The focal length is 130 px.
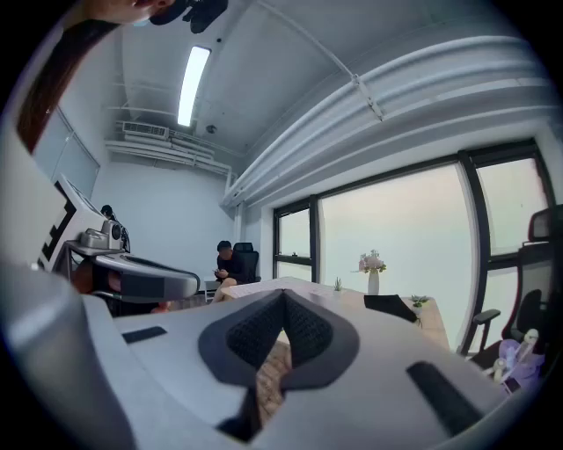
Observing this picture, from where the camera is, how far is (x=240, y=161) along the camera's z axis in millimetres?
3050

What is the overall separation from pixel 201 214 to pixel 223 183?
92.5cm

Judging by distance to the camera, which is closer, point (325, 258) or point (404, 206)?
point (404, 206)

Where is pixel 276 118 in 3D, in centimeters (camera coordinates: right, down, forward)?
(-15.1, -189.5, 201.3)

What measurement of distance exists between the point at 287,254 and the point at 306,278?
1.891 feet

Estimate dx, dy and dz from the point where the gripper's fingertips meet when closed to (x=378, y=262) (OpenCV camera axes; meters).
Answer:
(0.585, 0.185, 0.599)

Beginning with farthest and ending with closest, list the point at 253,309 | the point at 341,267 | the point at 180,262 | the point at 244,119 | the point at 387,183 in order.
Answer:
the point at 180,262
the point at 244,119
the point at 341,267
the point at 387,183
the point at 253,309

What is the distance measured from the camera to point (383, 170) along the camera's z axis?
1061 mm

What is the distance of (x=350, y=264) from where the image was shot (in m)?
1.365

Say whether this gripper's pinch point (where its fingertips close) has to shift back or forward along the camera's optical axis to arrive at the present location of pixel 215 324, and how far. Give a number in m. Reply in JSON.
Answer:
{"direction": "back", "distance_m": 0.057}

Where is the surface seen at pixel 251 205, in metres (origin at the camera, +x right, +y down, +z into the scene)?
(-0.723, -0.397, 2.765)

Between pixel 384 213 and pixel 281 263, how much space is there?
176.5 cm

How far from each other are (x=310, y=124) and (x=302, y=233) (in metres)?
1.448

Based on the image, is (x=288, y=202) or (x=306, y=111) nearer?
(x=306, y=111)

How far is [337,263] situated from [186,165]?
3475 millimetres

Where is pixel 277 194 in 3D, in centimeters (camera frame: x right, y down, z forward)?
(-11.7, -45.2, 202.3)

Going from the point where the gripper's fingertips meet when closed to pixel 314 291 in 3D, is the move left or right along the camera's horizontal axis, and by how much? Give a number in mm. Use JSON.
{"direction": "right", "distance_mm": 245}

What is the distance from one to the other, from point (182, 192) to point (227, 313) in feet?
10.558

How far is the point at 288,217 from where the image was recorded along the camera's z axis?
2288mm

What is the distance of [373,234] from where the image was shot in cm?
120.7

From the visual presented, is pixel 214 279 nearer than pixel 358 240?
No

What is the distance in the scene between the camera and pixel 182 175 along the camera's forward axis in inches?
93.82

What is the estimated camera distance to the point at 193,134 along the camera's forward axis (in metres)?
2.137

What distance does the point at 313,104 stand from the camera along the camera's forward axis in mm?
1385

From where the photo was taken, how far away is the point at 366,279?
47.06 inches

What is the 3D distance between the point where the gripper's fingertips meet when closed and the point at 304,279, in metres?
1.892

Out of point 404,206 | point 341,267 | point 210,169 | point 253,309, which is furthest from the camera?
point 210,169
